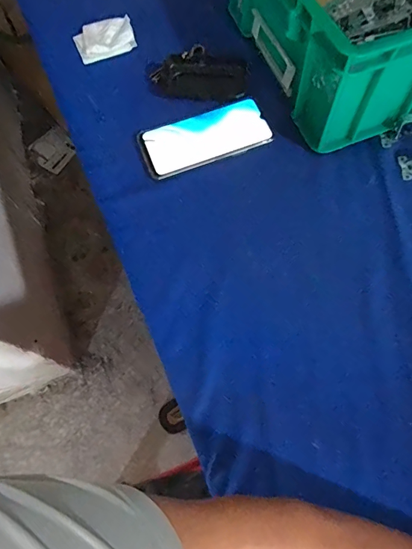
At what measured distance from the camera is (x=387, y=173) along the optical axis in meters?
0.485

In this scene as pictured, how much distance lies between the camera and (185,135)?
50.4 cm

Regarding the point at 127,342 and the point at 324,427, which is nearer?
the point at 324,427

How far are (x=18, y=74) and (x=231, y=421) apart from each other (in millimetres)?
1351

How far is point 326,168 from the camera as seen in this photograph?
1.596 ft

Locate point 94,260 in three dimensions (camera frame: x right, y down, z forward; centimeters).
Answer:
(-34.6, -4.4, 123.7)

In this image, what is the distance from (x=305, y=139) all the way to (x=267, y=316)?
231mm

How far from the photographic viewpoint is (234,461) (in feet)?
1.231

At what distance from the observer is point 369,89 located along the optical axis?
1.397ft

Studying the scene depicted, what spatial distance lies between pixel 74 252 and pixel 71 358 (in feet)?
1.075

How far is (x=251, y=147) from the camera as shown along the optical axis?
498 mm

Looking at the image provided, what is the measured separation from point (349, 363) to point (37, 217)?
4.013ft

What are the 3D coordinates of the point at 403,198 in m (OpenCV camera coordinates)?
(0.235, -0.090, 0.475)

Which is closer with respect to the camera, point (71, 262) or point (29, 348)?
point (29, 348)

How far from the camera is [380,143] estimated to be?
0.495 metres

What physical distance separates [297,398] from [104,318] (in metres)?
0.872

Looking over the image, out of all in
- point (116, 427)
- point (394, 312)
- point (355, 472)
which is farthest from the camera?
point (116, 427)

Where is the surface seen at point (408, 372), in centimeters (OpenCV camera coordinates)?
(20.1, 9.7, 39.6)

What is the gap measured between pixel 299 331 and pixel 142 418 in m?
0.767

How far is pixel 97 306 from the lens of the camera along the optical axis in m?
1.191

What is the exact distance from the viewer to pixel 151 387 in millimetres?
1093

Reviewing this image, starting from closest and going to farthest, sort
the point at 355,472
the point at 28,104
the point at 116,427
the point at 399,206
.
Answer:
the point at 355,472 → the point at 399,206 → the point at 116,427 → the point at 28,104

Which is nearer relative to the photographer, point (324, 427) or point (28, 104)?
point (324, 427)
